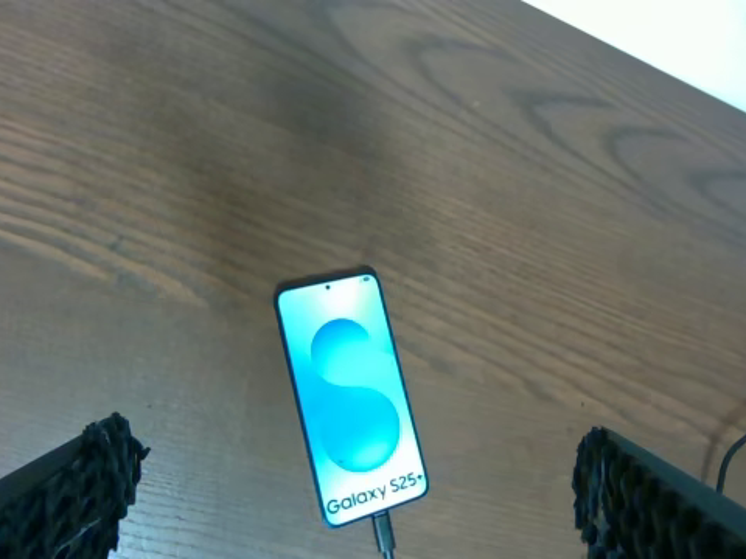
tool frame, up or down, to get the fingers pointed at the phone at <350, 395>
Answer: down
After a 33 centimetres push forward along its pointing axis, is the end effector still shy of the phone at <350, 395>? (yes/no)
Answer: no
